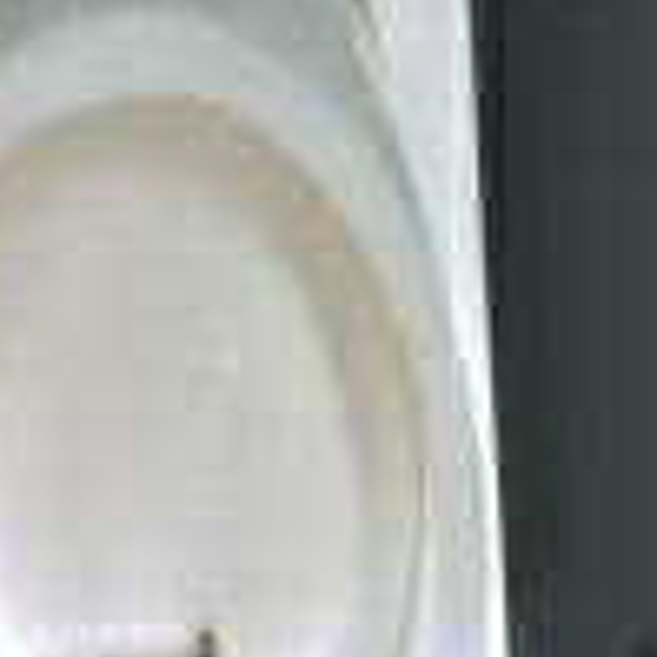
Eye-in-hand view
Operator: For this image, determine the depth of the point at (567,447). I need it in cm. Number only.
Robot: 25.8
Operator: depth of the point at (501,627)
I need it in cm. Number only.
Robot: 23.1
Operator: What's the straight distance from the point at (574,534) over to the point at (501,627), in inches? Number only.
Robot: 1.5
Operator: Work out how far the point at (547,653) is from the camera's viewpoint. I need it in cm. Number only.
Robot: 26.3
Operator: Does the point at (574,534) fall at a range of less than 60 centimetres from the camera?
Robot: Yes
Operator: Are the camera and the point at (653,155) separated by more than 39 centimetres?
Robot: No
